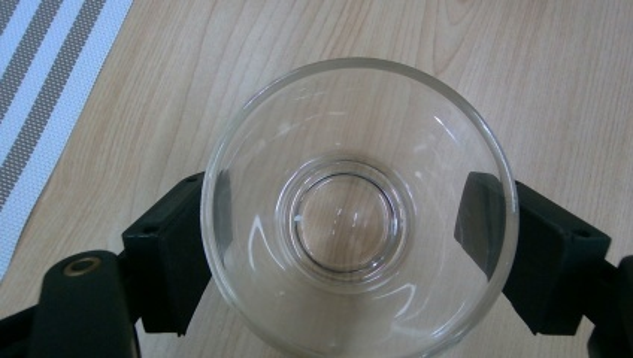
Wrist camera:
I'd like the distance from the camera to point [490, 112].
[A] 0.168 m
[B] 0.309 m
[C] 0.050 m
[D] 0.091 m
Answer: [A]
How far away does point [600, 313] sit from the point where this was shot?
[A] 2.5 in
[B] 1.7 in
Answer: [A]
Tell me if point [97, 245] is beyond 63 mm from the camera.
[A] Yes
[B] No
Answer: [A]
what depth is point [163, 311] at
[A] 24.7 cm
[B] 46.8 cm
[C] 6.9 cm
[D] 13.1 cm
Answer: [C]
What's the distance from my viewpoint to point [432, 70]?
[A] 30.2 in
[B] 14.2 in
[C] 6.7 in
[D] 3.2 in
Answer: [C]
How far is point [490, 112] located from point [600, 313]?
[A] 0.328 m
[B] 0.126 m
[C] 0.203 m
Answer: [B]
